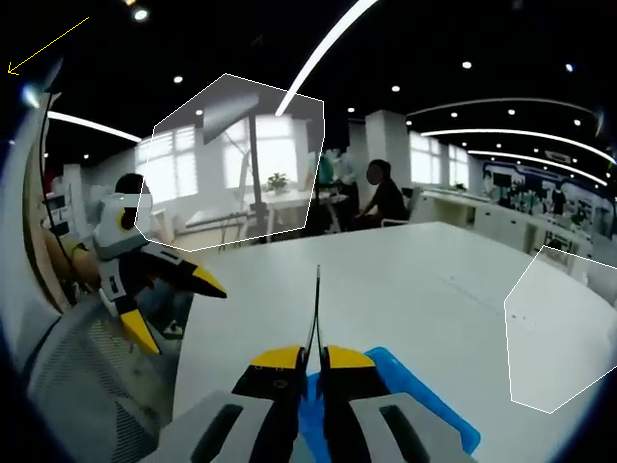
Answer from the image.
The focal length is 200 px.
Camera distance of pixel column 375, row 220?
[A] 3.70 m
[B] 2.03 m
B

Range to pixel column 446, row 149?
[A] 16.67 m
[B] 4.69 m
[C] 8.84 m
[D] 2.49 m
B

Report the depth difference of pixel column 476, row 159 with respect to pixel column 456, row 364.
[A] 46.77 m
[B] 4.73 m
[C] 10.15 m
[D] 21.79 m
B

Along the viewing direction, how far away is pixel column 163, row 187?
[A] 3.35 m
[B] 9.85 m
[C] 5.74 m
A

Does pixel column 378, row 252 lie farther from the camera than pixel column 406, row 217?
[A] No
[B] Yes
A

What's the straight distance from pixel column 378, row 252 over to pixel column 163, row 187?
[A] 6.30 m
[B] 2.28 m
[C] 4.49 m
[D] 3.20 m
C

